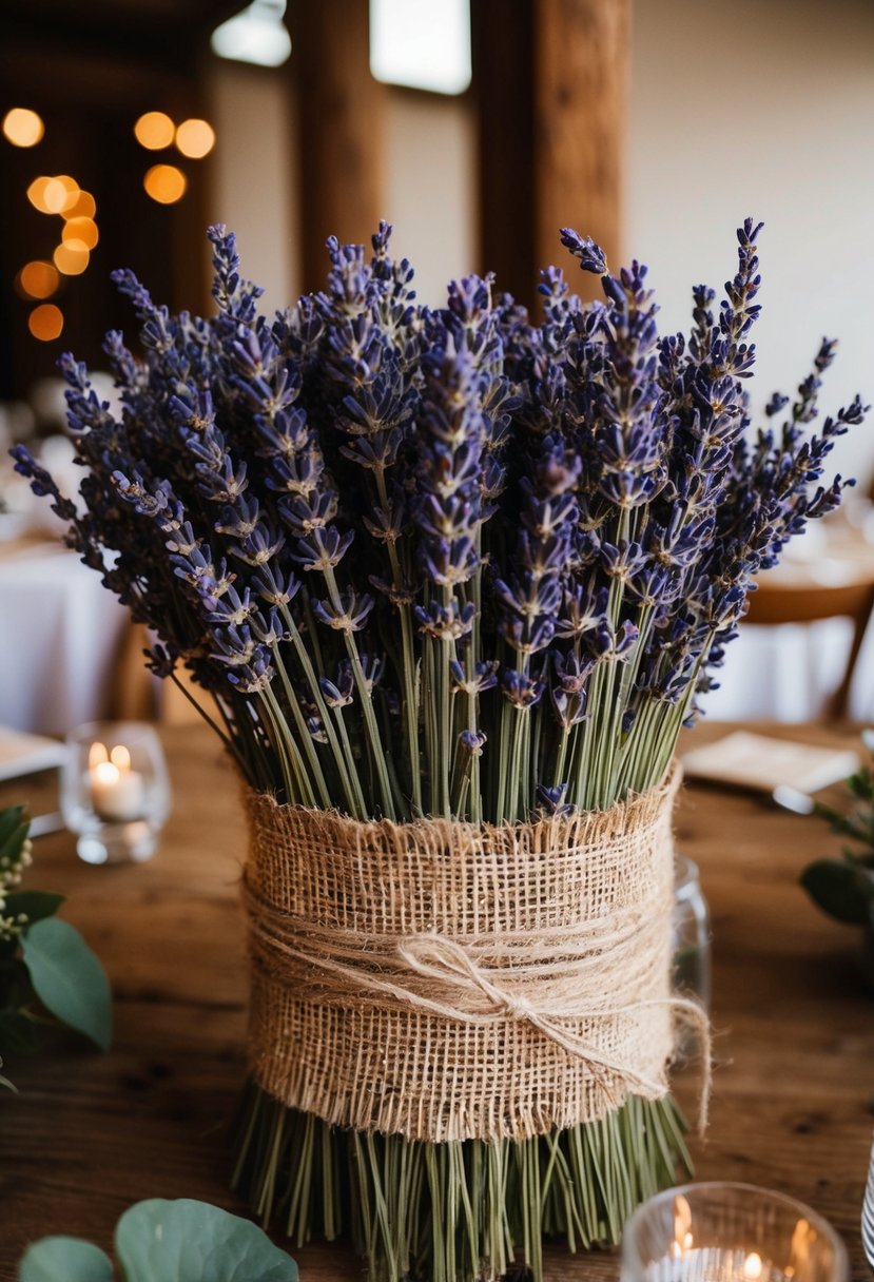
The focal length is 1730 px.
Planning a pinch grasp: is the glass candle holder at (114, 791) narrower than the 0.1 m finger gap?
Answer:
Yes
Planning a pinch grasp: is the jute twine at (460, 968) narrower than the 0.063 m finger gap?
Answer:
No
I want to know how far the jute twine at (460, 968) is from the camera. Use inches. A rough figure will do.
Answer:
Around 21 in.
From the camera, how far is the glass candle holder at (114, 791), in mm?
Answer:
I'd say 839 mm.
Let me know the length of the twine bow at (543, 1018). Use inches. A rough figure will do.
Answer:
4 in end to end.
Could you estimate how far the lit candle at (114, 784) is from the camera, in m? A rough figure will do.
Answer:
The camera is 0.85 m from the lit candle at (114, 784).
